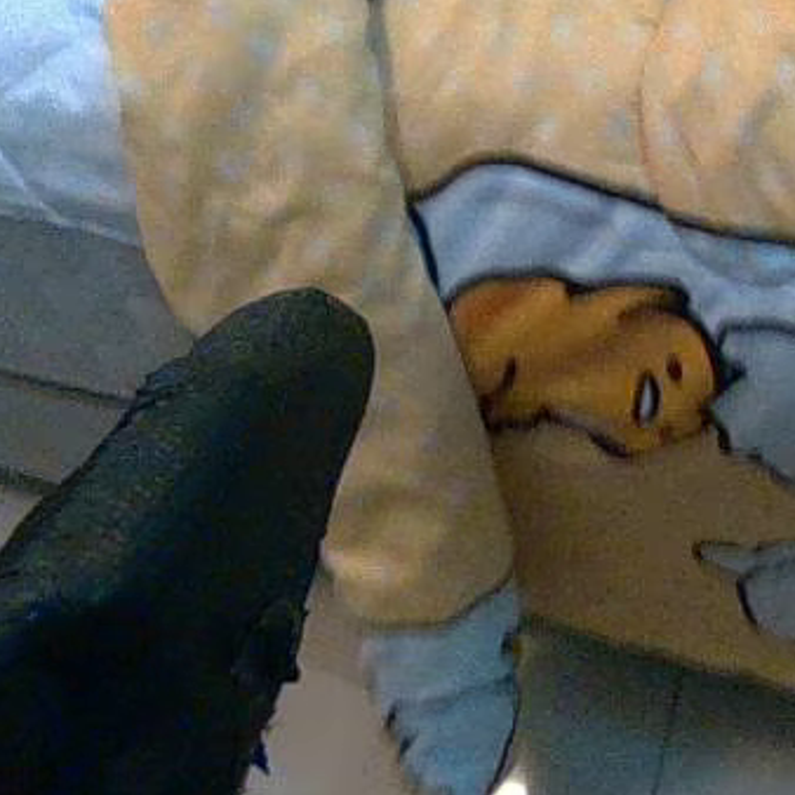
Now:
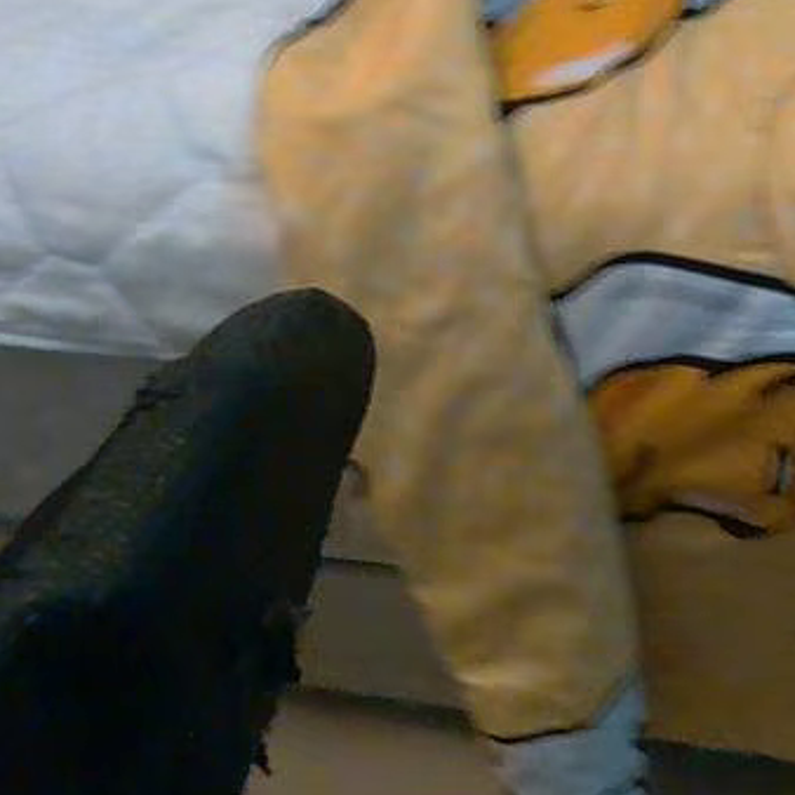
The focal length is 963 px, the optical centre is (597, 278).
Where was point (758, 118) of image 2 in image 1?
[646, 12]
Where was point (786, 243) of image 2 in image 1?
[658, 158]
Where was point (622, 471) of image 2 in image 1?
[484, 382]
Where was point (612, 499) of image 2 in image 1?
[474, 410]
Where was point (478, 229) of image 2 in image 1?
[328, 118]
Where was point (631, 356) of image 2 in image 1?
[493, 266]
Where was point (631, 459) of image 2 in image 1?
[495, 371]
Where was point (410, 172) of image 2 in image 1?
[256, 50]
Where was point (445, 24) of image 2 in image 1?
out of view
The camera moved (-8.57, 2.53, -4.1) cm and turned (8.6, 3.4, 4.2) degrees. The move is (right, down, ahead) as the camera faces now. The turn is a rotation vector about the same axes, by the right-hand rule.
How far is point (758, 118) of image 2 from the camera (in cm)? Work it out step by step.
In image 1: (646, 12)
Lens distortion: small
Without the rotation = (646, 12) rotated by (-8.6, -3.4, -4.2) degrees = (574, 162)
Parallax in x = 574 − 758 = -184 px
Pixels from centre = 574 − 597 = -23 px
Depth = (focal length × move right − pixels from centre × move ahead) ÷ parallax = (963 × (-8.57) − (-23) × (-4.1)) ÷ (-184) = (-8252.91 − 94.3) ÷ (-184) = -8347.21 ÷ (-184) = 45.4 cm
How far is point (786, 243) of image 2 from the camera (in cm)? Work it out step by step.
In image 1: (658, 158)
Lens distortion: small
Without the rotation = (658, 158) rotated by (-8.6, -3.4, -4.2) degrees = (597, 301)
Parallax in x = 597 − 786 = -189 px
Pixels from centre = 597 − 597 = 0 px
Depth = (focal length × move right − pixels from centre × move ahead) ÷ parallax = (963 × (-8.57) − 0 × (-4.1)) ÷ (-189) = (-8252.91 − 0) ÷ (-189) = -8252.91 ÷ (-189) = 43.7 cm
